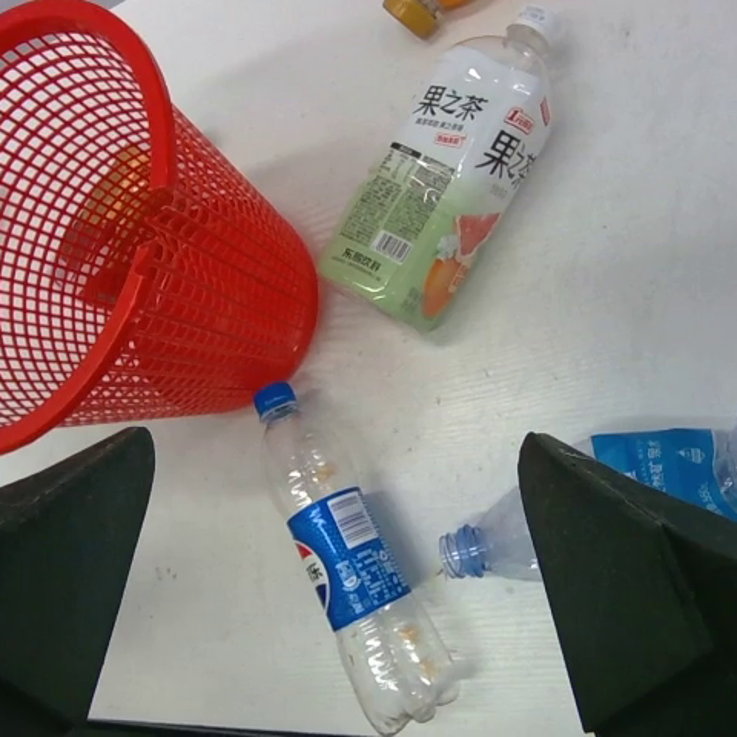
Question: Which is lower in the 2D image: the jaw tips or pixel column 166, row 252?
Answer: The jaw tips.

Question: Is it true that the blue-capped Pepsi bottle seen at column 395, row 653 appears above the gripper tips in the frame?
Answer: No.

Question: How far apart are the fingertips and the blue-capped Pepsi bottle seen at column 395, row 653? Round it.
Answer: 27 centimetres.

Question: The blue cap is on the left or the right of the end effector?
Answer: Left.

